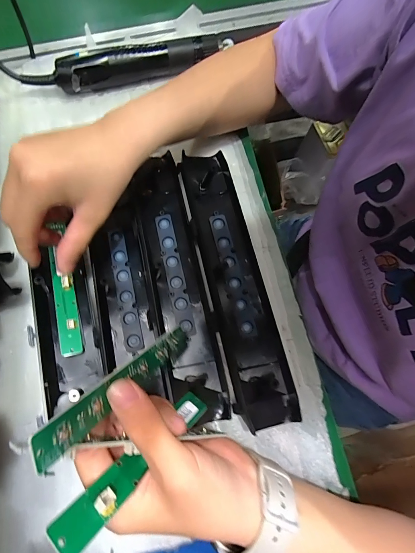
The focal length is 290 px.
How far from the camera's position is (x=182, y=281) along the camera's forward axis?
0.950 feet

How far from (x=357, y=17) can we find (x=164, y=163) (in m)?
0.194

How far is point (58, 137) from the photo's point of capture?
0.663 feet

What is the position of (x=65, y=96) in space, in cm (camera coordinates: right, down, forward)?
(-17.6, -22.2, 34.2)

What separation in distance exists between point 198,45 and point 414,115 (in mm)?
253

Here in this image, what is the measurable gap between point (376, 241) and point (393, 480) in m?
0.664

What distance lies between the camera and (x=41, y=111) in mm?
342

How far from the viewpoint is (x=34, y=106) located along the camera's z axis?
1.111 feet

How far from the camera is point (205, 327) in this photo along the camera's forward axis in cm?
27.9

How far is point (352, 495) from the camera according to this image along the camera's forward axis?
10.13 inches

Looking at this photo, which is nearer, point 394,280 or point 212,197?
point 394,280

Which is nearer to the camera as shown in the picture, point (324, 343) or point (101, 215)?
point (101, 215)

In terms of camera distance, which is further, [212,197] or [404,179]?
[212,197]

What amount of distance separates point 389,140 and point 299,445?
0.261 meters

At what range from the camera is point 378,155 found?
0.264m

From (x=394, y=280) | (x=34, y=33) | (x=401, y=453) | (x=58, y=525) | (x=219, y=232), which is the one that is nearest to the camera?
(x=58, y=525)

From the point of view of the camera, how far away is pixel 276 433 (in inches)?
10.10

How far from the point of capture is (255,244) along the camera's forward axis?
0.313m

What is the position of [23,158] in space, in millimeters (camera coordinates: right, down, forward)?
(-122, -78, 179)

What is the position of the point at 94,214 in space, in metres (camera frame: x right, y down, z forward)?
(-0.087, -0.048, 0.215)

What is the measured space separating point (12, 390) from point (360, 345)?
348 millimetres

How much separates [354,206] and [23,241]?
285 mm

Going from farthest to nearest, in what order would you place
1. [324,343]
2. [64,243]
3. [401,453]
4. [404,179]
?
[401,453] → [324,343] → [404,179] → [64,243]
